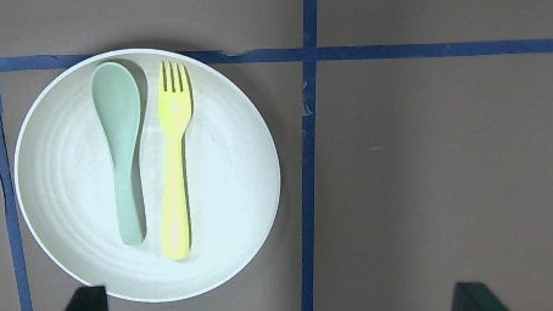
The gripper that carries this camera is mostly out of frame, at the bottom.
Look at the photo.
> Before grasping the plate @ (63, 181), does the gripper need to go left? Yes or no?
Yes.
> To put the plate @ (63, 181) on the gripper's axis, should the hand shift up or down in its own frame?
Down.
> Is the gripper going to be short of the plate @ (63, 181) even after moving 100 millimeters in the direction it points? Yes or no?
Yes.
